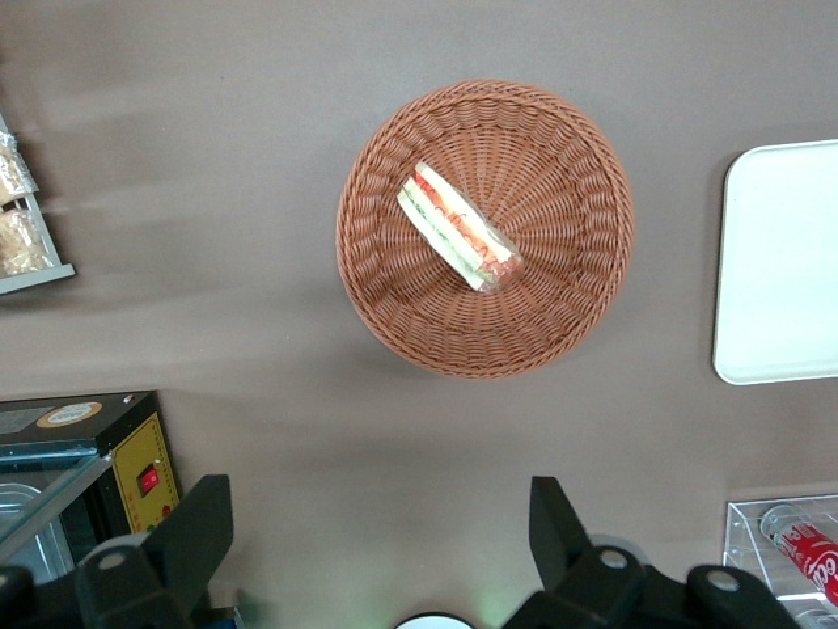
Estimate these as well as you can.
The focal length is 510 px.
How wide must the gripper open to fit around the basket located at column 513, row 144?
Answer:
Approximately 28.8 cm.
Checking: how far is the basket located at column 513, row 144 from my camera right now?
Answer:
Approximately 51.4 cm.
